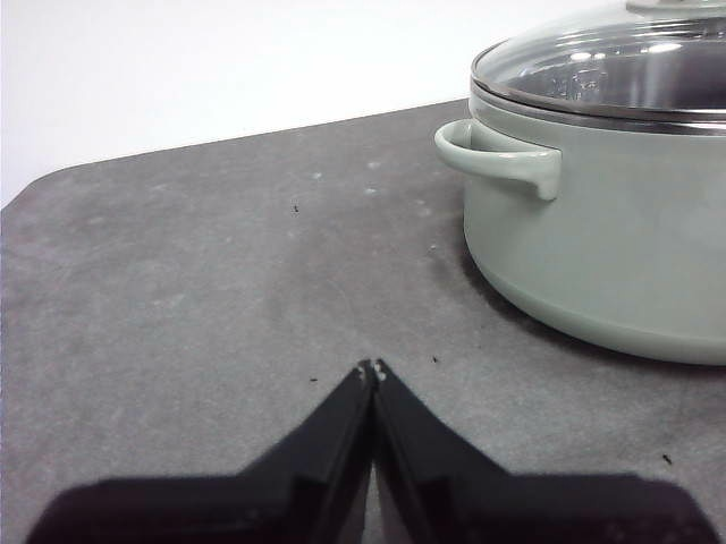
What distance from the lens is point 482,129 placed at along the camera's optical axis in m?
0.277

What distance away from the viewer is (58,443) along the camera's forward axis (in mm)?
289

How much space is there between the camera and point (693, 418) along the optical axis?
252mm

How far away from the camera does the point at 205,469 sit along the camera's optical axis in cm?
26.3

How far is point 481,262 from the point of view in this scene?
332 mm

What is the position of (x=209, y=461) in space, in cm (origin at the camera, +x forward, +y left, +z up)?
(26.7, 8.4, -9.8)

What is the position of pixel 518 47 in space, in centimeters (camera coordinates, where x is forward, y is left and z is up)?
(36.3, -10.3, 15.8)

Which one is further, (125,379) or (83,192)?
(83,192)

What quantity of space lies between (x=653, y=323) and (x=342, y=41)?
600mm

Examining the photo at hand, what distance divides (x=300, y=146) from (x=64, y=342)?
15.37 inches

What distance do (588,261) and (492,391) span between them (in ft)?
0.285

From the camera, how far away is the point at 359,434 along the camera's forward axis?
0.341ft

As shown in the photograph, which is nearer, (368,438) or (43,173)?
(368,438)

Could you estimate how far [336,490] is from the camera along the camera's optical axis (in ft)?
0.267

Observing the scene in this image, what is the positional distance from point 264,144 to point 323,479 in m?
0.668

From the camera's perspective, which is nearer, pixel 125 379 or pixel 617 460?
pixel 617 460

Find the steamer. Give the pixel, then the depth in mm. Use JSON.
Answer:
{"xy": [601, 239], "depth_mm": 243}

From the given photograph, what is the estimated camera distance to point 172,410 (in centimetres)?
29.9
